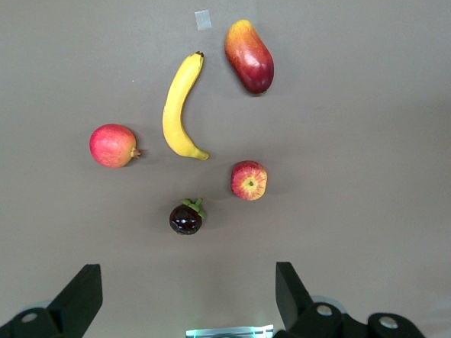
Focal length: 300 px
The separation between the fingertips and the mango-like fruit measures 385 millimeters.
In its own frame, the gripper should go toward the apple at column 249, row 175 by 80 millimeters to the right and 1 millimeter up.
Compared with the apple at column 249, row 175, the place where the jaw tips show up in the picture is lower.
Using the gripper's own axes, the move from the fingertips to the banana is 46 millimeters to the left, 64 millimeters up and 365 millimeters forward.
